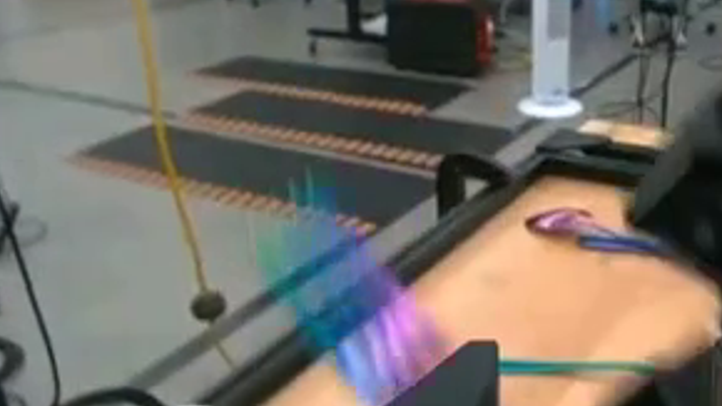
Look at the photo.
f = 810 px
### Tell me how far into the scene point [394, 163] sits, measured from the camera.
~318.5 centimeters

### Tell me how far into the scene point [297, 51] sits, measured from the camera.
~486.4 centimeters

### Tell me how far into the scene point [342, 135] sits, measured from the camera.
~349.8 centimeters

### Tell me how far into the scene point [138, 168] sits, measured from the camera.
~334.4 centimeters

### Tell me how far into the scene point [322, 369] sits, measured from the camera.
~52.9 centimeters

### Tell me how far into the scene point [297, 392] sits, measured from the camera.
~51.2 centimeters

